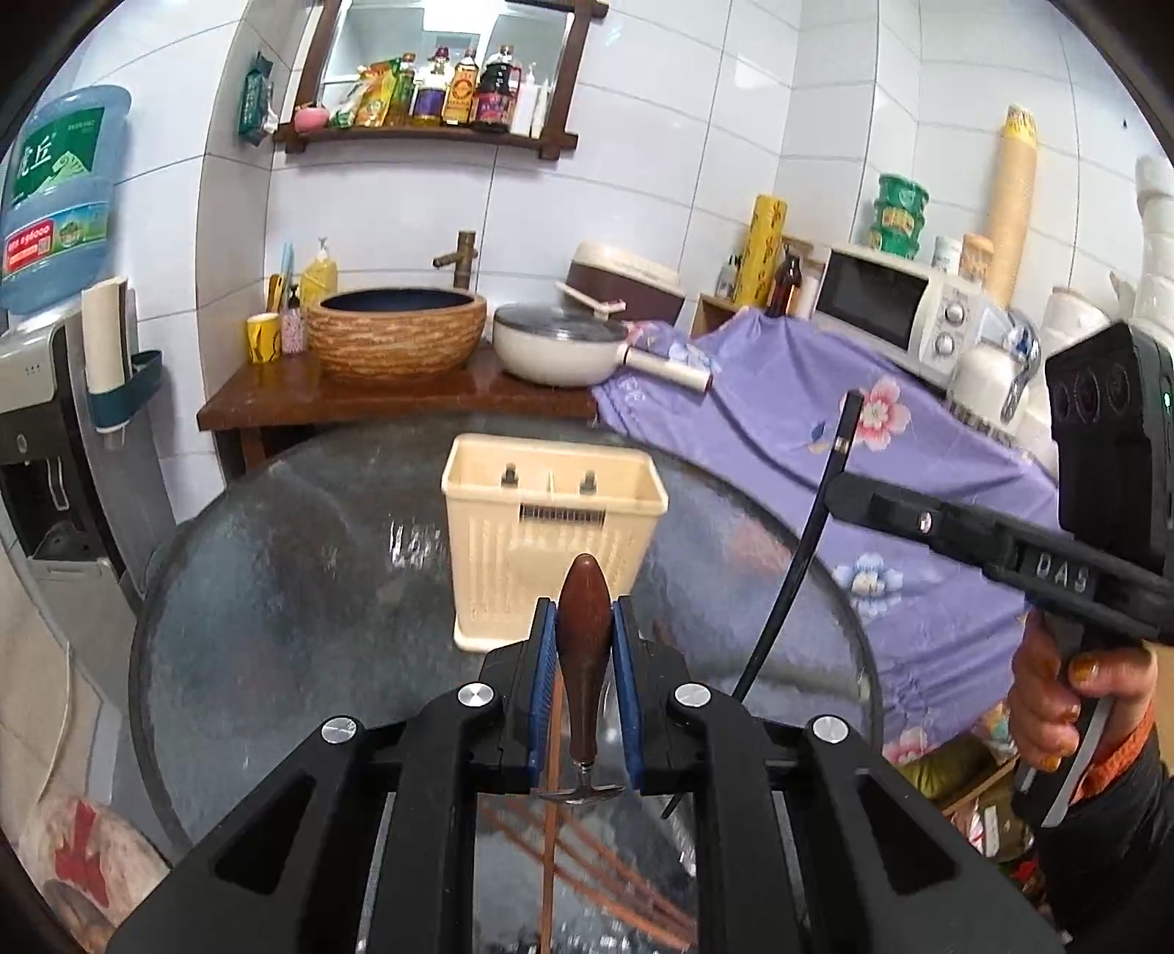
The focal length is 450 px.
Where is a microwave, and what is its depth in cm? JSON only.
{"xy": [910, 312], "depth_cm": 73.9}
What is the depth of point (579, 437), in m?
0.722
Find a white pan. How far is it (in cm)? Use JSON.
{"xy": [540, 343], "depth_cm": 79.7}
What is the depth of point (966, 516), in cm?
10.6
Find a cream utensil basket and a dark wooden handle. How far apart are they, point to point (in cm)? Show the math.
Cream utensil basket: at (527, 505), depth ~ 27.0 cm
Dark wooden handle: at (585, 601), depth ~ 11.2 cm
Offset in the image plane ~ 4.0 cm
Depth offset = 27.0 - 11.2 = 15.8 cm
Total distance = sqrt(offset in the image plane**2 + depth offset**2) = sqrt(4.0**2 + 15.8**2) = 16.3 cm
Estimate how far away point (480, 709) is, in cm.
7.4
